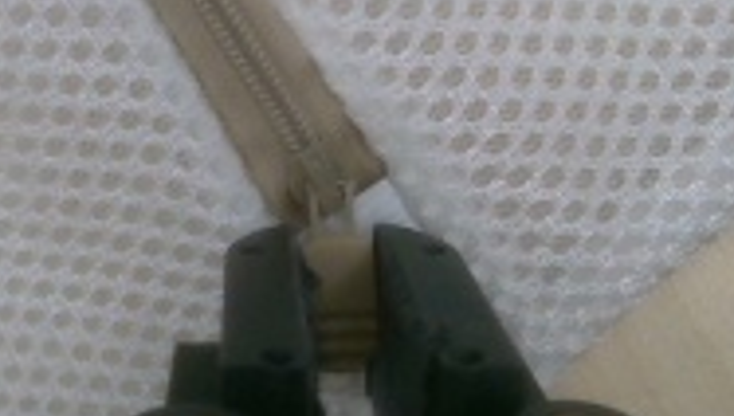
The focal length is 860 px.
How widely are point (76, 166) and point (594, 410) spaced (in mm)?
80

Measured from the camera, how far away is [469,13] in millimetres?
124

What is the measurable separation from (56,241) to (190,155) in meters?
0.025

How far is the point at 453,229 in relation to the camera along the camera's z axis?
0.127 meters

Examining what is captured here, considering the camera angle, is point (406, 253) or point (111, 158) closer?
point (406, 253)

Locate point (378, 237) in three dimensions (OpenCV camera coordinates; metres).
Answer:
(0.001, 0.003, 0.092)

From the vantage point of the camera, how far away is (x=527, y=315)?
0.430ft

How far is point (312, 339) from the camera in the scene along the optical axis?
2.95 inches

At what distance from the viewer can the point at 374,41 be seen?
0.123 metres

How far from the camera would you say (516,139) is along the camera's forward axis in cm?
12.5

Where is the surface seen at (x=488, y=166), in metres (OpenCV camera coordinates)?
(0.017, -0.006, 0.125)

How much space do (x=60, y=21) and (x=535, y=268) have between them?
0.077m

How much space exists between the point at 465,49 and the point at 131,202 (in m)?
0.052

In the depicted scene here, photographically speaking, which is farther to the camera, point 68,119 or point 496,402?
point 68,119

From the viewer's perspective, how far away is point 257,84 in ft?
0.398

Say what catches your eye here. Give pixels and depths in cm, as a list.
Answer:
- zipper (209, 17): 12.0 cm

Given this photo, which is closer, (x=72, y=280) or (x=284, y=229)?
(x=284, y=229)

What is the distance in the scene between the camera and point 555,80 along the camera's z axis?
125 mm
